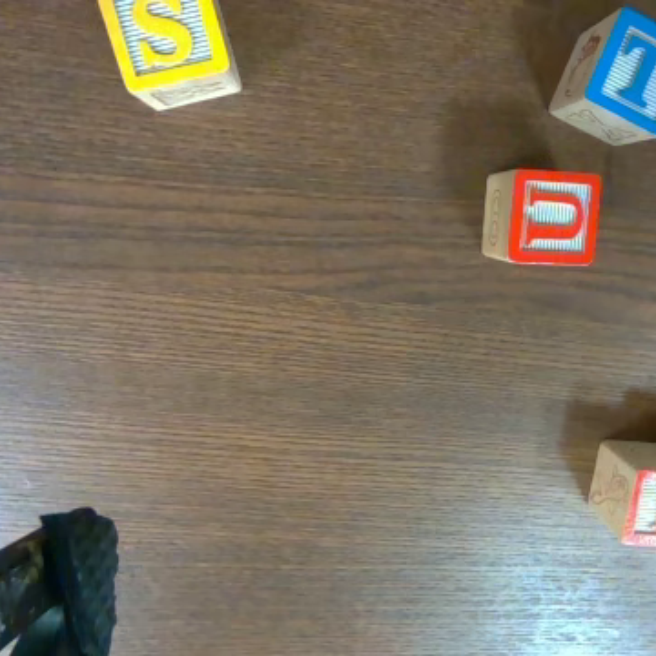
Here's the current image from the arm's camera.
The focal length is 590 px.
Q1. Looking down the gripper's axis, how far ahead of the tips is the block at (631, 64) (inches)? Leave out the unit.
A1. 5.2

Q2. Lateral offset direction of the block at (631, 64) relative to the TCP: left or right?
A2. right

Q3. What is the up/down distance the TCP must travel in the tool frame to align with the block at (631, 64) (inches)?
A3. 2.6 up

